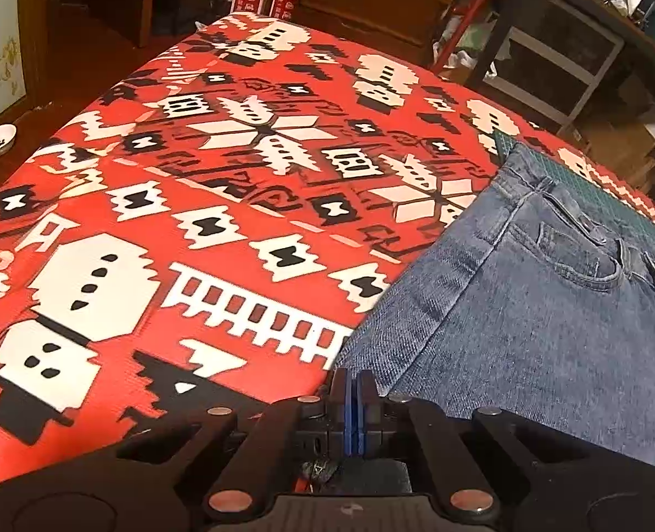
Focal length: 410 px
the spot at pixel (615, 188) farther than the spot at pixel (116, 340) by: 10.9 inches
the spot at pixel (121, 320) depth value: 6.3 inches
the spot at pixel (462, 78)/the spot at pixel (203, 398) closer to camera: the spot at pixel (203, 398)
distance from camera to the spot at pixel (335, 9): 46.9 inches
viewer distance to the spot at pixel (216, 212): 8.4 inches
